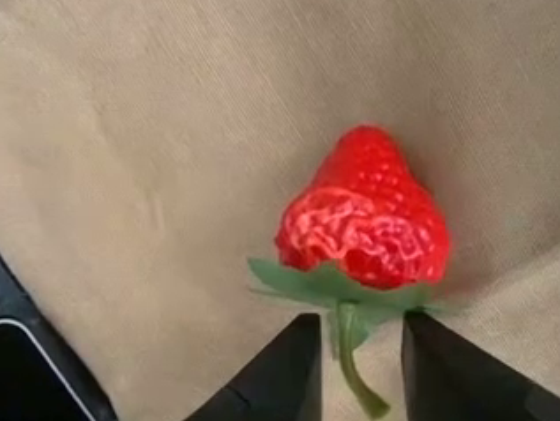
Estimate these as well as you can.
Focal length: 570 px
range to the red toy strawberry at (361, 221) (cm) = 10
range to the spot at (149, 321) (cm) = 15
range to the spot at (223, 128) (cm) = 13
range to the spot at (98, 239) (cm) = 15
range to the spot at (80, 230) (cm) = 15
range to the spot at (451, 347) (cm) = 9
